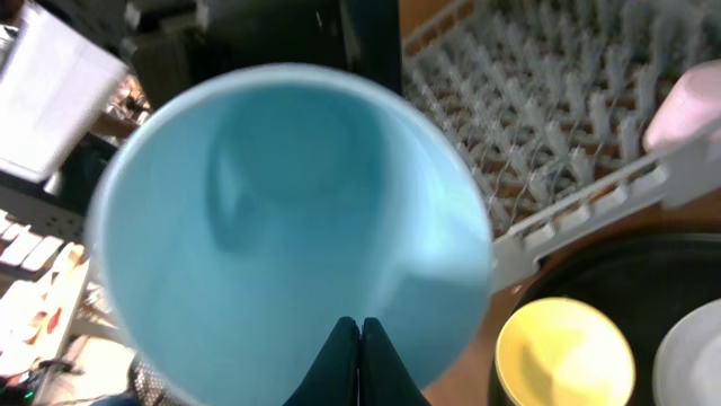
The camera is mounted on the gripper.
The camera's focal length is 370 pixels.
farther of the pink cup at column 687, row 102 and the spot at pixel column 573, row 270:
the spot at pixel column 573, row 270
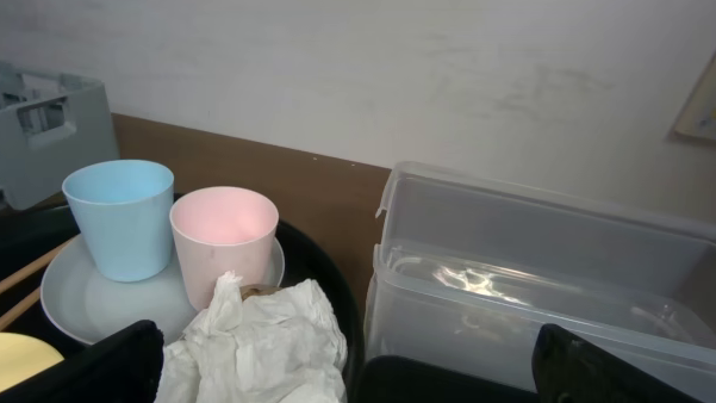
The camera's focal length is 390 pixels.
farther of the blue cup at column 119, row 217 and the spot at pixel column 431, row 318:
the blue cup at column 119, row 217
